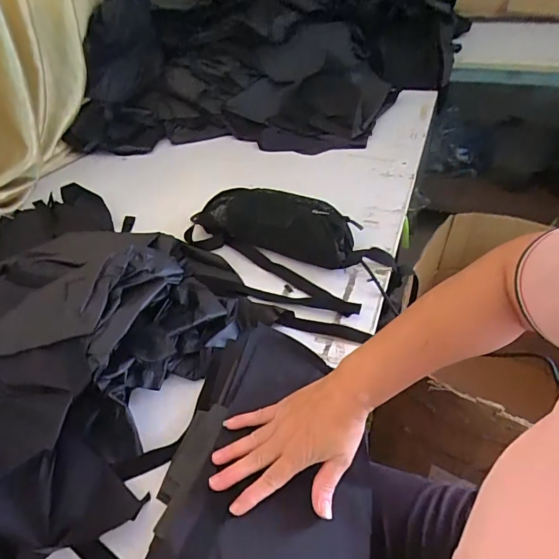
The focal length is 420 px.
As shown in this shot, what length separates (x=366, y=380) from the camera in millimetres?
420

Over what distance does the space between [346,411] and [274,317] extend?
199 millimetres

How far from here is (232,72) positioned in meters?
1.072

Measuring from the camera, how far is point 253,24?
102.9cm

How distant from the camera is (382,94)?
120.0cm

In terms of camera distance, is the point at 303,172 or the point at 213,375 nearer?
the point at 213,375

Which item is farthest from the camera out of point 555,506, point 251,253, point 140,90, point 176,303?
point 140,90

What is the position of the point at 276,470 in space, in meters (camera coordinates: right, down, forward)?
(-0.003, 0.190, 0.421)

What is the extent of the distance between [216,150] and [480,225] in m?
0.760

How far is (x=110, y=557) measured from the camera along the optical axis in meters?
0.409

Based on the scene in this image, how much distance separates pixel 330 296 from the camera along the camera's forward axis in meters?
0.653

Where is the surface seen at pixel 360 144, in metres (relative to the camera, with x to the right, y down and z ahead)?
(0.195, -0.325, 1.016)

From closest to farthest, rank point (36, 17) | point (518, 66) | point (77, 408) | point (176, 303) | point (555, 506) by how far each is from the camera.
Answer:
1. point (555, 506)
2. point (77, 408)
3. point (176, 303)
4. point (36, 17)
5. point (518, 66)

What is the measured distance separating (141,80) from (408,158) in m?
0.662

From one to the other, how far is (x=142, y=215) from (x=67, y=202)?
34.9 cm

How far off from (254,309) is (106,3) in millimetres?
858

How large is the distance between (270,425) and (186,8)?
119.6 centimetres

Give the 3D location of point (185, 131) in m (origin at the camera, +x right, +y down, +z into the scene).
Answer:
(-0.243, -0.381, 1.090)

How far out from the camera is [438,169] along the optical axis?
1.775 meters

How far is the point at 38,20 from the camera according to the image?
0.844m

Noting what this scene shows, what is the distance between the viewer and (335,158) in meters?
0.981

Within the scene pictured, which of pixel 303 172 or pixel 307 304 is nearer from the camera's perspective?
pixel 307 304

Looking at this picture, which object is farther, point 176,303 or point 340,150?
point 340,150
